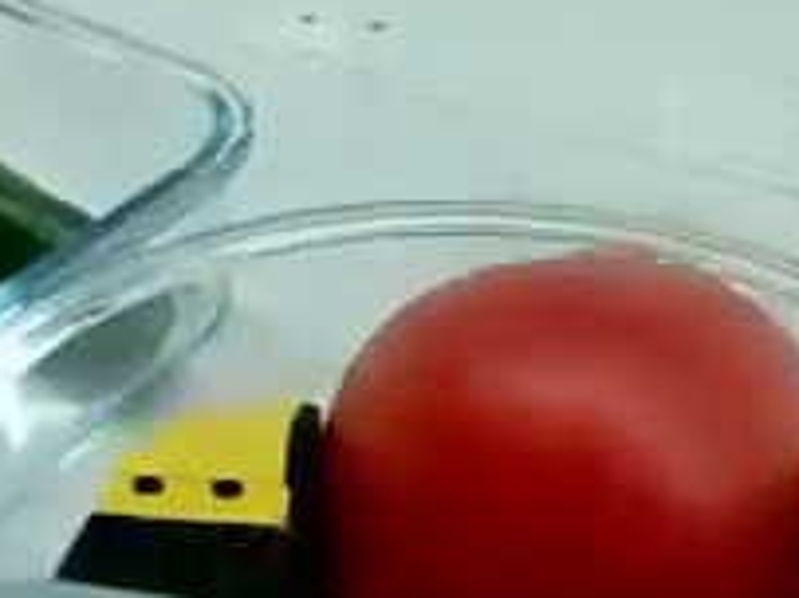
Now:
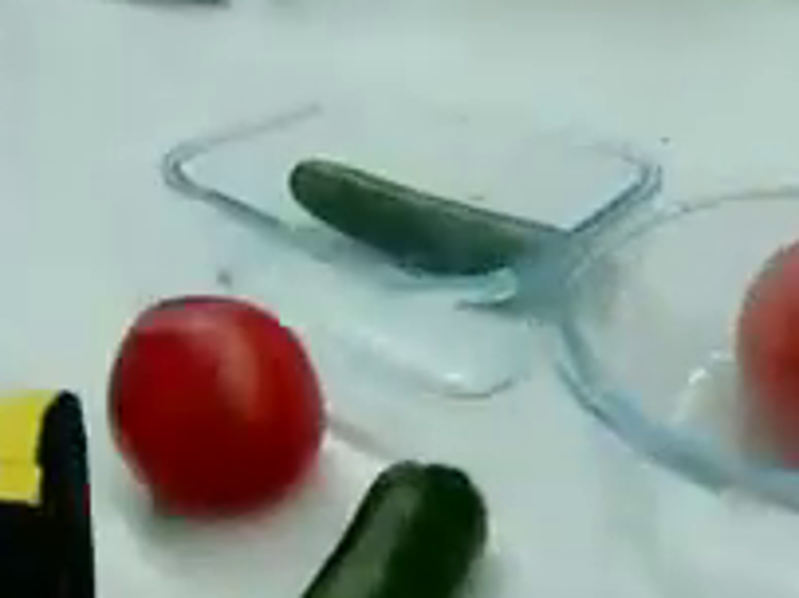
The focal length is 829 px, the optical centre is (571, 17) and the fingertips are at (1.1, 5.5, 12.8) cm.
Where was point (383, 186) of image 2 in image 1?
out of view
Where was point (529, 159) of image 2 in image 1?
[99, 87]
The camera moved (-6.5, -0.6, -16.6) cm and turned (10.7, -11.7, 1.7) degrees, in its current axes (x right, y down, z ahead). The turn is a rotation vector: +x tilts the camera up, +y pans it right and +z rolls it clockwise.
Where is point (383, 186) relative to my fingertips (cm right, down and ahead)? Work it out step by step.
Same point in image 1: out of view, so can't triangulate
Depth ≈ 37.1 cm
Right of the camera ≈ -8.7 cm
Down from the camera ≈ 7.9 cm
Offset = (right, down, depth) - fingertips = (-8.7, 7.9, 37.1) - (1.1, 5.5, 12.8) = (-9.8, 2.4, 24.3) cm
Between the fingers? no
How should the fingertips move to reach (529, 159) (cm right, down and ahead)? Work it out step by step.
Same point in image 1: (99, 87)
Lens distortion: too large to triangulate
Depth ≈ 38.3 cm
Right of the camera = (x - centre x) × depth / focal length = (529 - 571) × 38.3 / 829 = -1.9 cm
Down from the camera = (y - centre y) × depth / focal length = (159 - 17) × 38.3 / 829 = 6.6 cm
Offset = (right, down, depth) - fingertips = (-1.9, 6.6, 38.3) - (1.1, 5.5, 12.8) = (-3.0, 1.1, 25.5) cm
Between the fingers? no
